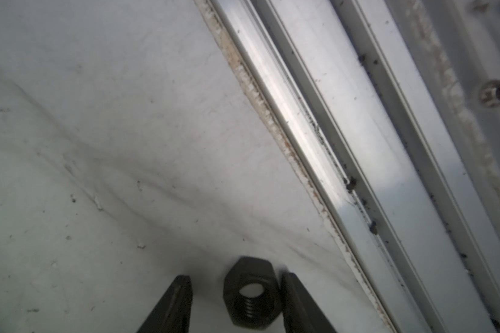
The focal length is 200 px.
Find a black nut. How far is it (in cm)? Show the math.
Position in the image: (253, 303)
Edge pixels: (223, 297), (279, 289)
Apparent span = sqrt((279 - 223)**2 + (297 - 289)**2) = 57 px
Real span ~ 2.3 cm
Depth = focal length * real span / apparent span = 200 * 2.3 / 57 = 8.1 cm
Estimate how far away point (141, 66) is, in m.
0.082
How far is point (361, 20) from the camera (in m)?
0.082
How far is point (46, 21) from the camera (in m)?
0.080
